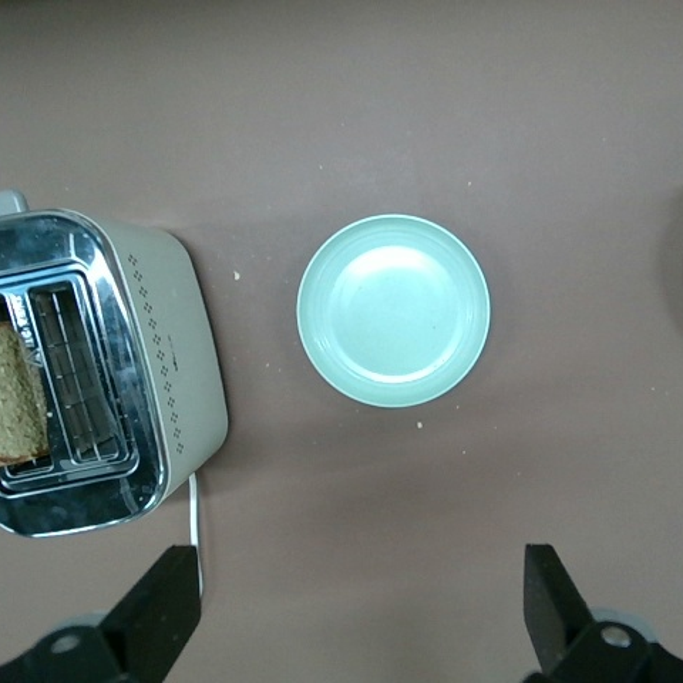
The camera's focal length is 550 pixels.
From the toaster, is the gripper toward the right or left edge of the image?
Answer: Right.
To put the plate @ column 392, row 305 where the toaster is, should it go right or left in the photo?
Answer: Left.
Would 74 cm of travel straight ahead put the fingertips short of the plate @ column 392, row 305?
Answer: No.
